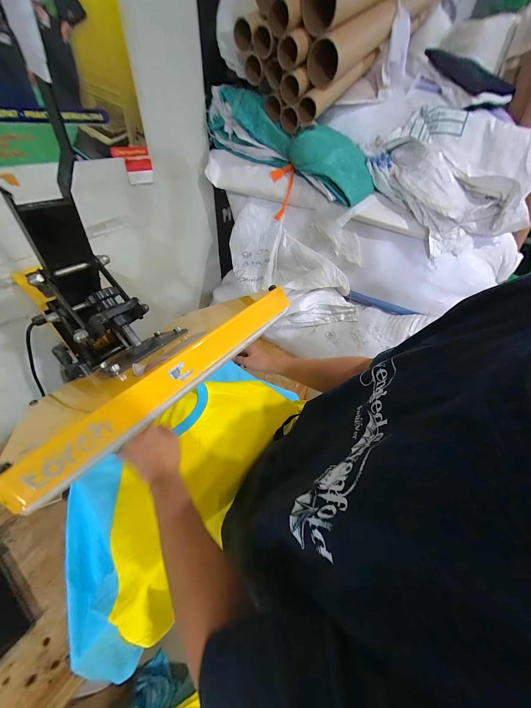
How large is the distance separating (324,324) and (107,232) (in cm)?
68.5

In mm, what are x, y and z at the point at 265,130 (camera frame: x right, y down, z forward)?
(0, -623, 687)

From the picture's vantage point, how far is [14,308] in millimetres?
561

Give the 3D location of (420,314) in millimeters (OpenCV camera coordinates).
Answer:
(477, -122, 761)

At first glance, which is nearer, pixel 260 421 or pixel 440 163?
pixel 260 421

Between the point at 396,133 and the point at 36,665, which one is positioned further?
the point at 396,133

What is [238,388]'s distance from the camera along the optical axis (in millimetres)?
585

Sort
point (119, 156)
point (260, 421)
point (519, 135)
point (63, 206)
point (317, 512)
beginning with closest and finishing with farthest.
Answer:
point (317, 512), point (63, 206), point (260, 421), point (119, 156), point (519, 135)

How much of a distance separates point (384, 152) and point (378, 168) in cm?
7.4

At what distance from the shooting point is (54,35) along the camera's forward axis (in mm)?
437

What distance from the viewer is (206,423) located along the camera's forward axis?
20.77 inches

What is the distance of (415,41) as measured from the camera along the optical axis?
1.030m

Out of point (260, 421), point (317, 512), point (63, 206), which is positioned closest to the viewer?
point (317, 512)

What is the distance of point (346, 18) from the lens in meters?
0.572

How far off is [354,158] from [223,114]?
0.399 m

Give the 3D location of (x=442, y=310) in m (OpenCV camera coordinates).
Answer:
(0.527, -0.130, 0.734)

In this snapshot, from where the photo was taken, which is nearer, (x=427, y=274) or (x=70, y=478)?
(x=70, y=478)

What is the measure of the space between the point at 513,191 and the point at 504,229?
0.086m

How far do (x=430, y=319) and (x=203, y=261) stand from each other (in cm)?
85.9

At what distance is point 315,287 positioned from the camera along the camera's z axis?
0.804 metres

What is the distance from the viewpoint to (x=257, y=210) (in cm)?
80.2

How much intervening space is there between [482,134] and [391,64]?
0.352 metres

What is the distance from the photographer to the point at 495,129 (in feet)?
2.369
